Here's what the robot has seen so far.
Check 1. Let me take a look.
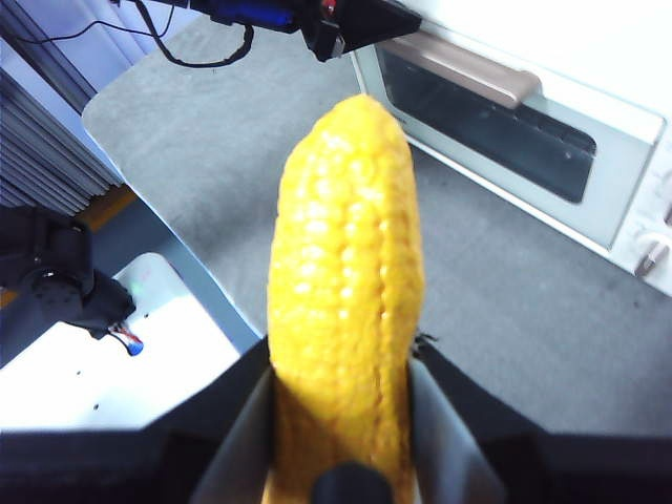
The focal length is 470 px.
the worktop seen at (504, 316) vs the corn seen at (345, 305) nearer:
The corn.
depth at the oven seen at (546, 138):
356 mm.
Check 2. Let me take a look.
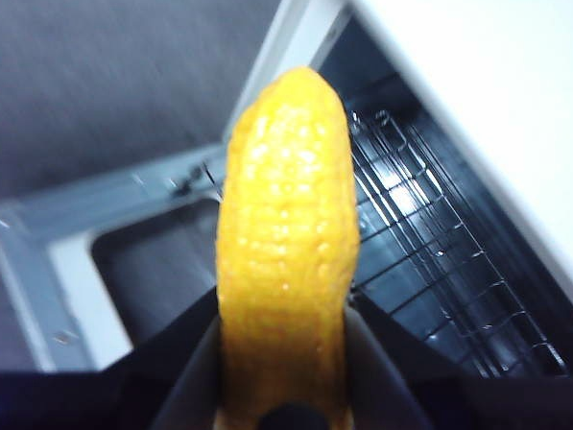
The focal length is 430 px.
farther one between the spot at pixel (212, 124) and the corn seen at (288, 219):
The spot at pixel (212, 124).
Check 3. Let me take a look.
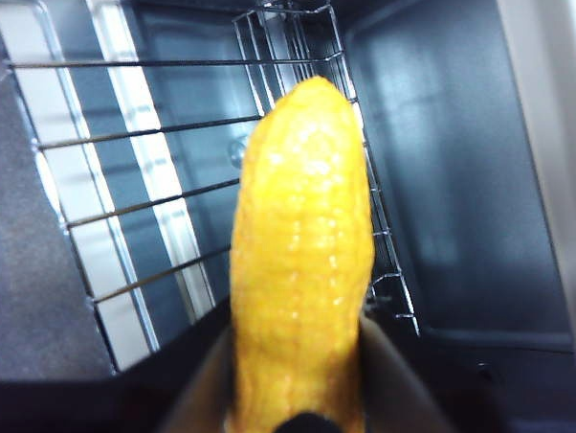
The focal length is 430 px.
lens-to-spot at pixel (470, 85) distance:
263 mm.
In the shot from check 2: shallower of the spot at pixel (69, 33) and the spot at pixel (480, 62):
The spot at pixel (480, 62).
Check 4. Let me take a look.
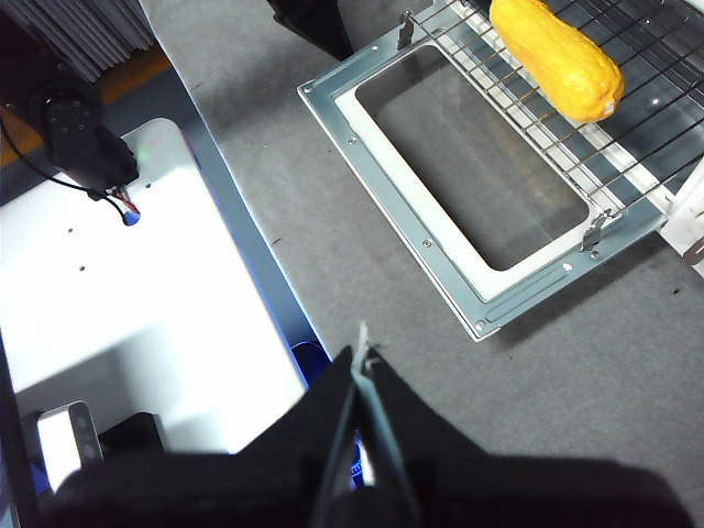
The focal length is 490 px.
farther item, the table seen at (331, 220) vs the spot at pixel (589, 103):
The table seen at (331, 220).
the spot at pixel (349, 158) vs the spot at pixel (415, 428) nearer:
The spot at pixel (415, 428).
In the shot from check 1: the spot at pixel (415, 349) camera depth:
116 mm.
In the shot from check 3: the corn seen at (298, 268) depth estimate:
98 mm.
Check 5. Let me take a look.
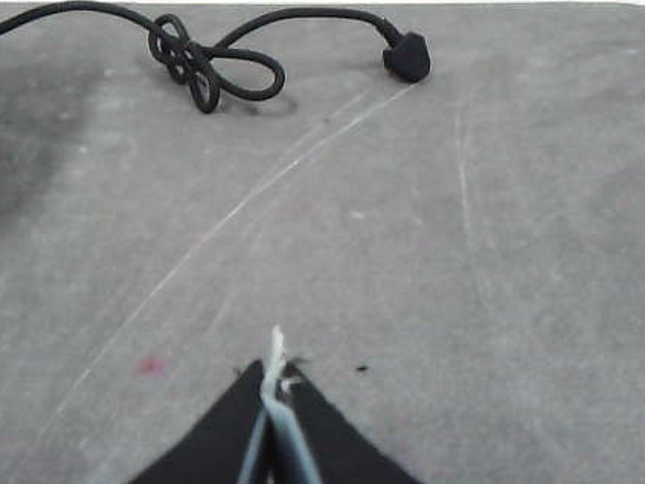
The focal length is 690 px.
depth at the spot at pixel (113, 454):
245 mm.
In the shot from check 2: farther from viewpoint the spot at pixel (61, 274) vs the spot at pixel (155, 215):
The spot at pixel (155, 215).
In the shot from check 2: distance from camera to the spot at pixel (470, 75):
177 mm.
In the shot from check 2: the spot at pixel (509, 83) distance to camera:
179 mm.
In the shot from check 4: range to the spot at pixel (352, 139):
435 mm.
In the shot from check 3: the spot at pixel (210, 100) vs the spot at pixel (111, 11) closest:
The spot at pixel (111, 11).
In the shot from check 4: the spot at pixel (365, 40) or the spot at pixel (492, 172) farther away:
The spot at pixel (365, 40).
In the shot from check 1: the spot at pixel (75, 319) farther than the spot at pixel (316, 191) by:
379 mm.
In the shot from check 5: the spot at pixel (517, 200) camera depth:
405 mm.
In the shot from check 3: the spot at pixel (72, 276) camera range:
195 mm.
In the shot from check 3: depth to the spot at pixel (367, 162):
298 mm.
